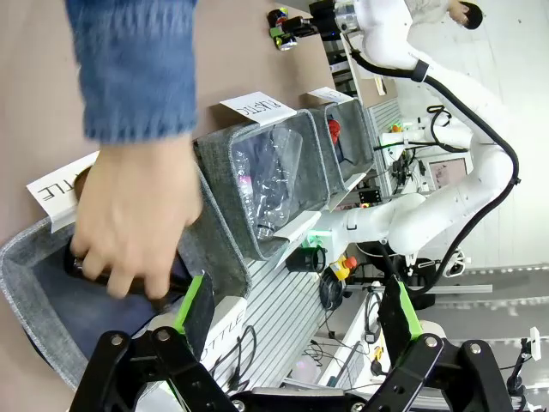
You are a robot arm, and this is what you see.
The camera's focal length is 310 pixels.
Query: distance pixel [403, 235] and pixel [518, 117]
Options: 309.3 cm | 635.4 cm | 1304.9 cm | 150.6 cm
Result: 309.3 cm
Query: How far into the scene is pixel [256, 144], counting from the camera?
Options: 65.6 cm | 33.6 cm
Result: 65.6 cm
Query: Check whether pixel [339, 232] lies at a greater depth than pixel [51, 223].
Options: Yes | No
Result: Yes
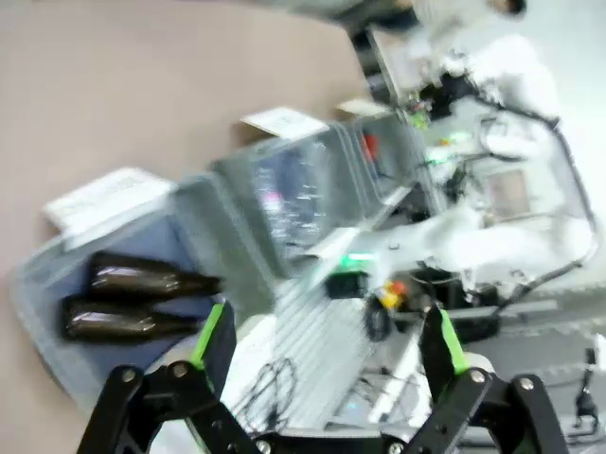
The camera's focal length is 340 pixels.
Query: distance pixel [290, 159] and pixel [333, 354]
Options: 60.9 cm | 111.8 cm
Result: 60.9 cm
Query: How far into the scene is pixel [223, 20], counting from the camera?
Options: 130.2 cm | 62.7 cm
Result: 62.7 cm
Query: Check whether pixel [245, 194] lies at a greater depth than pixel [560, 336].
Options: No | Yes
Result: No
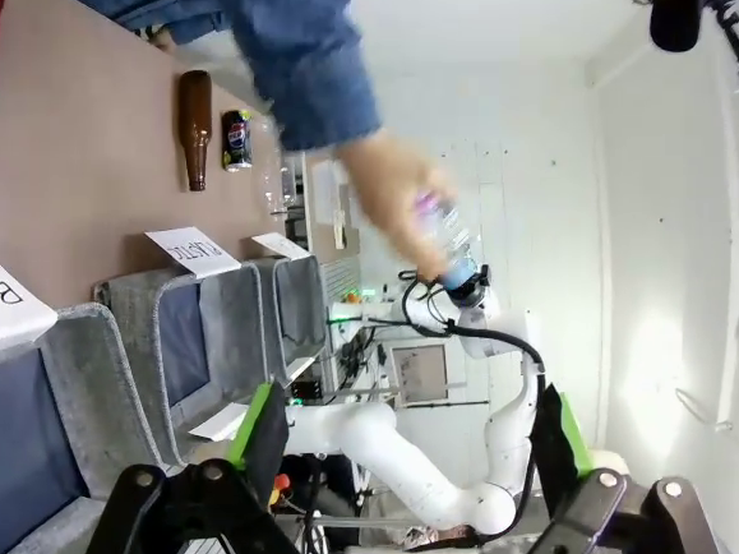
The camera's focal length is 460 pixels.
Query: distance pixel [523, 134] and pixel [488, 178]
Options: 47.9 cm | 83.4 cm | 145.4 cm
Result: 47.9 cm
Query: How far into the scene is pixel [488, 178], counting from the camera?
Options: 361.2 cm | 986.9 cm | 597.0 cm
Result: 361.2 cm
Query: Check whether pixel [683, 241] lies at a greater depth than pixel [483, 211].
Options: No | Yes
Result: No
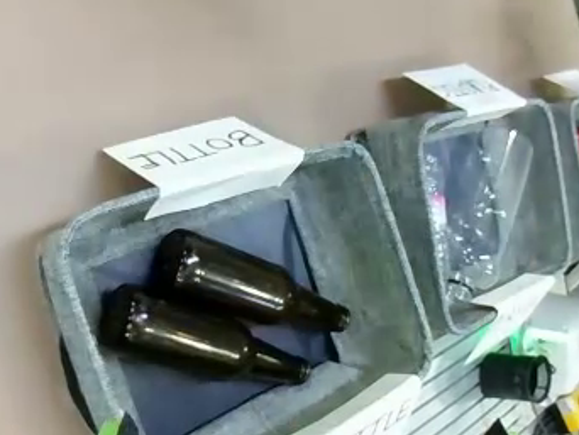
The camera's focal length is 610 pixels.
Query: distance pixel [41, 195] and pixel [574, 347]
Options: 11.3 cm | 23.1 cm | 47.1 cm | 96.1 cm
Result: 96.1 cm
Query: How far into the scene is pixel [183, 2], counting from the camera?
Options: 56.3 cm | 88.6 cm
Result: 56.3 cm
Query: Check whether pixel [544, 217] lies at a greater depth than pixel [303, 308].
Options: No | Yes
Result: Yes
